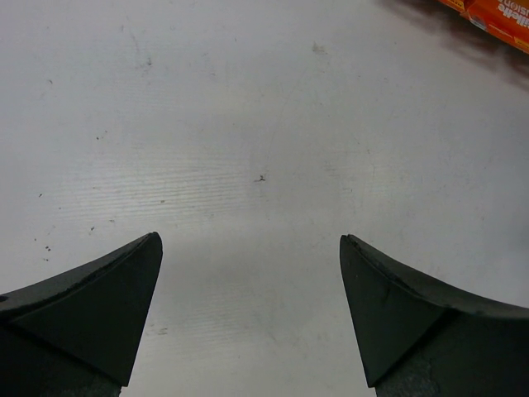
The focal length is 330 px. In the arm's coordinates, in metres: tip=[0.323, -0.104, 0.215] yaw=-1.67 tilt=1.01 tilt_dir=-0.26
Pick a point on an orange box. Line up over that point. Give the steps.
Orange box: at (496, 16)
Spot straight below the gripper: (214, 237)
Offset right in the picture ≈ 0.321 m
Offset up in the picture ≈ 0.261 m
Picture right, in the arm's axes = (cos(yaw), sin(yaw)) = (cos(-1.67), sin(-1.67)) = (-0.099, -0.995)
Picture up, in the arm's axes = (-sin(yaw), cos(yaw)) = (0.995, -0.099)
Move = offset right * picture right + offset up * picture up = 0.321 * (-0.099, -0.995) + 0.261 * (0.995, -0.099) = (0.228, -0.345) m
Goal = tip + move = (0.323, -0.104) + (0.228, -0.345) = (0.551, -0.449) m
Distance to move = sqrt(0.228^2 + (-0.345)^2) = 0.414 m
Lined up before the move (within 0.02 m)? 0.414 >= 0.02, so no
